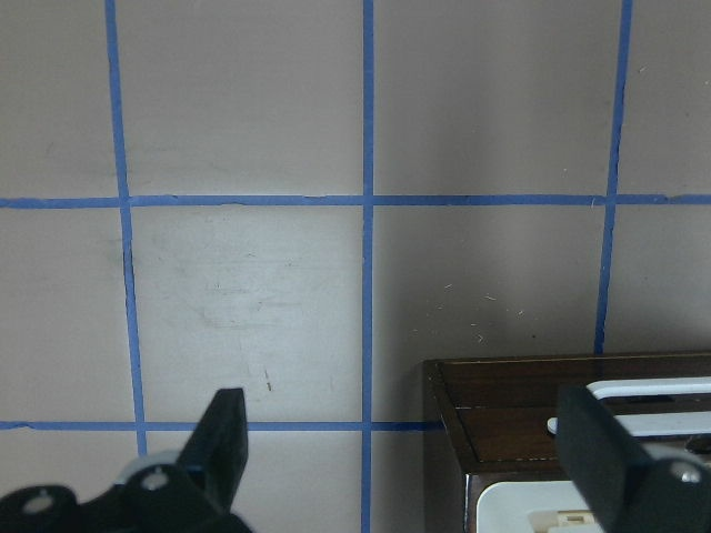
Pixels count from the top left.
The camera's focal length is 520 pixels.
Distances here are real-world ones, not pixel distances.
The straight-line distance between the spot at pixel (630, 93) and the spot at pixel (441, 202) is 20.6 cm.
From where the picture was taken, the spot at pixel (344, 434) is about 55.1 cm away.
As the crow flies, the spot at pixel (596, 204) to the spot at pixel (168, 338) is 45.1 cm.
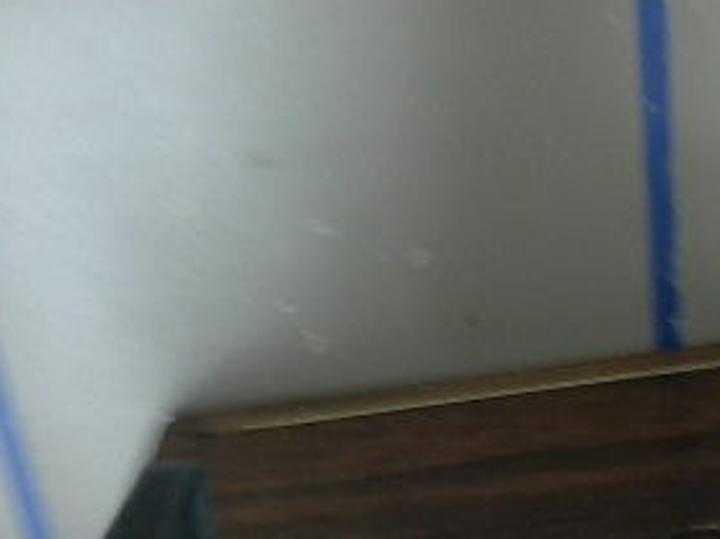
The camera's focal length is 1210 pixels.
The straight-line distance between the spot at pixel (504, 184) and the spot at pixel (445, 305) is 4.9 cm.
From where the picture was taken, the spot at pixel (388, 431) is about 40.1 cm away.
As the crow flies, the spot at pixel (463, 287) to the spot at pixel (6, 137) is 15.5 cm.
